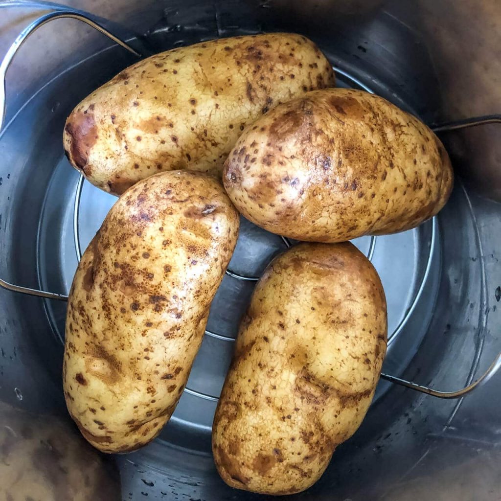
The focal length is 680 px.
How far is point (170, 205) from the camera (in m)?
0.284
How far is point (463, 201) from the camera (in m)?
0.356
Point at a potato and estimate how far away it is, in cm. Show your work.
Position in the image: (145, 305)
Edge pixels: (97, 447), (189, 172)
Size in pixels = sqrt((189 - 97)**2 + (447 - 172)**2) = 290 px
True size ~ 12.5 cm
Depth = focal length * true size / size in pixels = 680 * 12.5 / 290 = 29.3 cm
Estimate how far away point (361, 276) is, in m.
0.317
